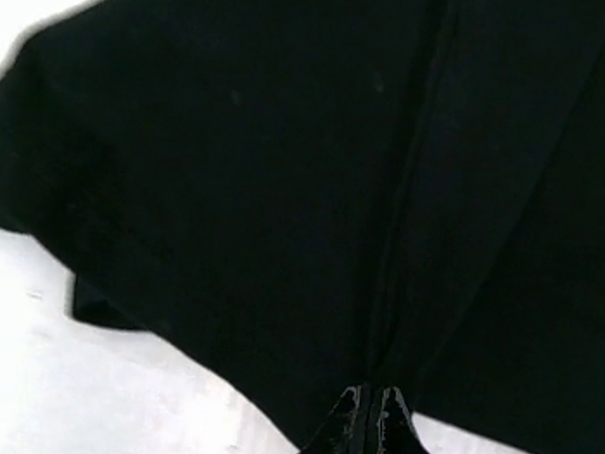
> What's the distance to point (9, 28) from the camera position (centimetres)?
21.8
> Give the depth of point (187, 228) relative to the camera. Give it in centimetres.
21.1
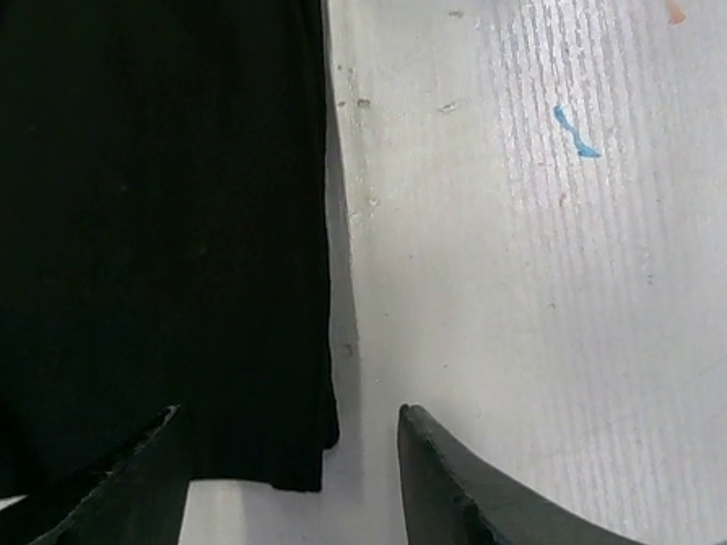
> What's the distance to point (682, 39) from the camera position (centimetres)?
15.9
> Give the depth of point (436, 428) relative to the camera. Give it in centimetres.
12.4
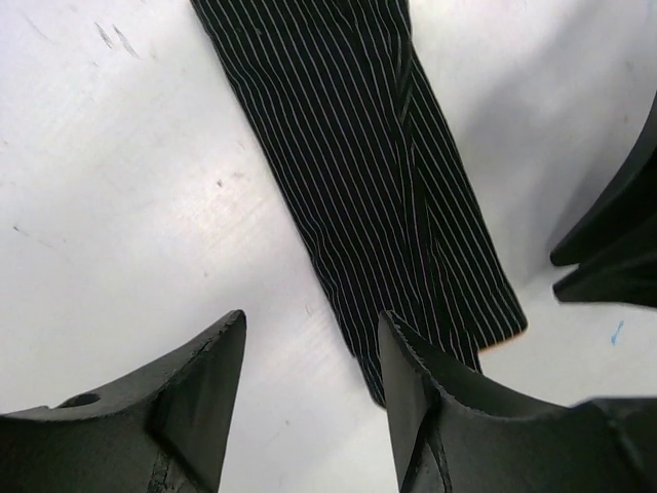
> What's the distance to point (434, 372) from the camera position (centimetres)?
8.8
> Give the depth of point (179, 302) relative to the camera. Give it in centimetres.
24.5
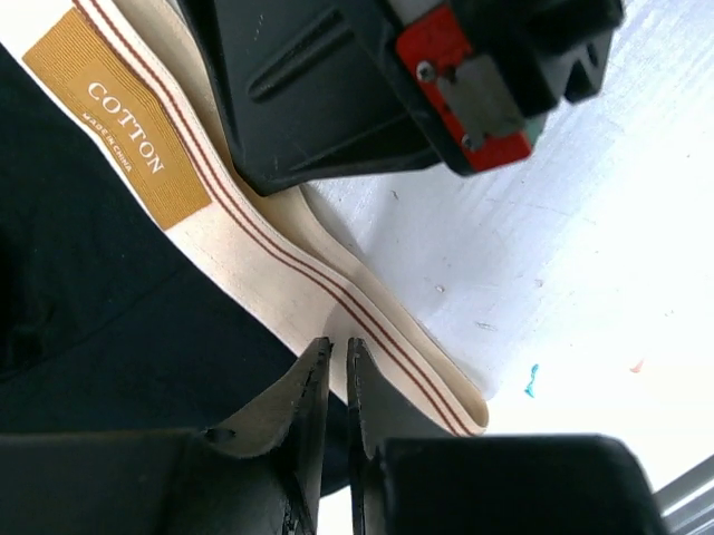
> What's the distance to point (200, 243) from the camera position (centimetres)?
13.1
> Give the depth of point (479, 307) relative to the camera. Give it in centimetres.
14.8
